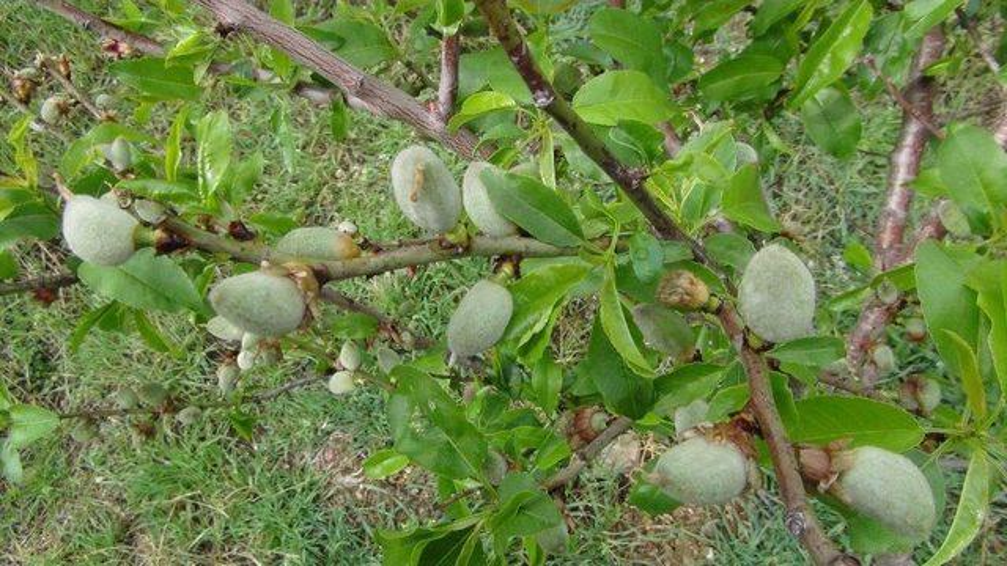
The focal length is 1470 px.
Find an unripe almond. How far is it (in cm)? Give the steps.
Pixel: (778, 296)
Edge pixels: (768, 246), (785, 340)
Span in the image = √((785 − 768)² + (340 − 246)²) = 96 px
Actual span ≈ 2.4 cm
Depth = focal length × actual span ÷ span in the image = 1470 × 2.4 ÷ 96 = 36.8 cm
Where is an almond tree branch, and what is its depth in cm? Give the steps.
Pixel: (897, 200)
Edge pixels: (866, 382), (935, 27)
Span in the image = √((935 − 866)² + (382 − 27)²) = 362 px
Actual span ≈ 14.0 cm
Depth = focal length × actual span ÷ span in the image = 1470 × 14.0 ÷ 362 = 56.9 cm
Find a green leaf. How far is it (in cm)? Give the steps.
Pixel: (855, 423)
Edge pixels: (798, 417), (922, 430)
Span in the image = √((922 − 798)² + (430 − 417)²) = 125 px
Actual span ≈ 3.4 cm
Depth = focal length × actual span ÷ span in the image = 1470 × 3.4 ÷ 125 = 40.0 cm
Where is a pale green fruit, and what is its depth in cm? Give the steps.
Pixel: (886, 491)
Edge pixels: (836, 456), (932, 524)
Span in the image = √((932 − 836)² + (524 − 456)²) = 118 px
Actual span ≈ 2.9 cm
Depth = focal length × actual span ÷ span in the image = 1470 × 2.9 ÷ 118 = 36.1 cm
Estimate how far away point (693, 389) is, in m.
0.425
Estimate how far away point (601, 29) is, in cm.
50.5
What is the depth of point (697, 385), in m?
0.425
